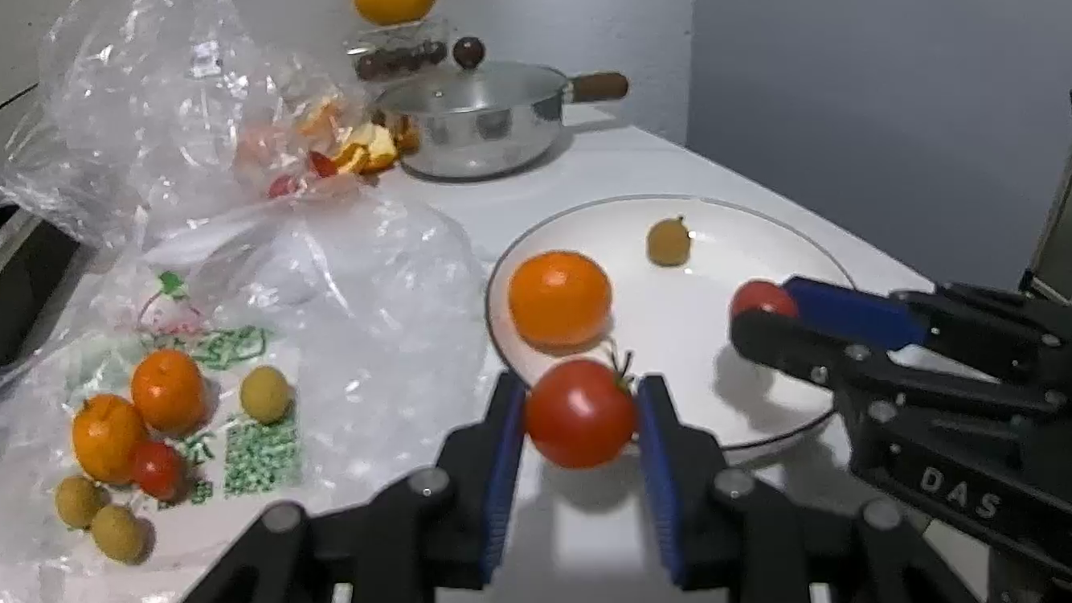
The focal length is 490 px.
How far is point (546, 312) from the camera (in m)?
0.200
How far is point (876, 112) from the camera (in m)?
0.416
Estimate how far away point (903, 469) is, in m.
0.081
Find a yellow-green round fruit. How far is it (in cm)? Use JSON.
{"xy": [266, 391], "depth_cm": 18.0}
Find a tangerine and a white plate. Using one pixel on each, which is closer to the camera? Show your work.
Tangerine: at (561, 293), depth: about 19.9 cm
White plate: at (668, 311), depth: about 24.4 cm
Depths: 19.9 < 24.4
Answer: tangerine
